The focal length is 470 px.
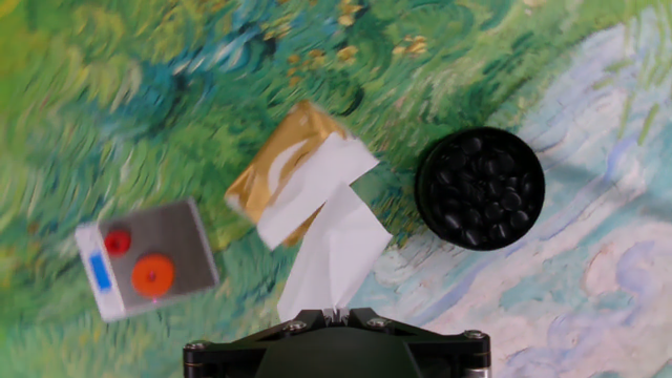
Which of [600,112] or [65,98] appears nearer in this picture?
[65,98]

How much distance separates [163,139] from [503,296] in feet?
1.39

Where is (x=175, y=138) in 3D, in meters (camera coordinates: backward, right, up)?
(-0.516, -0.178, 0.063)

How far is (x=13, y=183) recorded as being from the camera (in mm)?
505

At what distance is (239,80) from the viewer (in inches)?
20.46

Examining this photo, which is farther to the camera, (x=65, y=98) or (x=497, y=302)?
(x=497, y=302)

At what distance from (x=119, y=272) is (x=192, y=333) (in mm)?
103

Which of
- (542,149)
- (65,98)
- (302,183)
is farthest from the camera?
(542,149)

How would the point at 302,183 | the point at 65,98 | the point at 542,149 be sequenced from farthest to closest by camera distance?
the point at 542,149 → the point at 65,98 → the point at 302,183

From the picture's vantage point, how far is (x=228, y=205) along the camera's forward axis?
52.5 cm

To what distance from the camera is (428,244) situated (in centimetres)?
54.6

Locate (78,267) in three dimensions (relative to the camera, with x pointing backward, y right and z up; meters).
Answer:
(-0.515, -0.283, -0.077)

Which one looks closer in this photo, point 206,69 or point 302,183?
point 302,183

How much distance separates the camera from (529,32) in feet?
1.79

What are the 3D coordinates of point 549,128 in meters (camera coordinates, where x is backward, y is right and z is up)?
(-0.550, 0.242, 0.077)

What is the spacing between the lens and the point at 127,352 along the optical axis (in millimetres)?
524

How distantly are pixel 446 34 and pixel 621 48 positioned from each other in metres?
0.21

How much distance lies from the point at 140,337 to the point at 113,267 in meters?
0.08

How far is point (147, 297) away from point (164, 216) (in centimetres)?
8.9

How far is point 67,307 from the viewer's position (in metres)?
0.52

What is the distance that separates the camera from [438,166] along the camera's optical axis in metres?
0.50

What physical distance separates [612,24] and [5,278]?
73.6 cm

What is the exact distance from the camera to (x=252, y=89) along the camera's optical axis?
52.1 cm
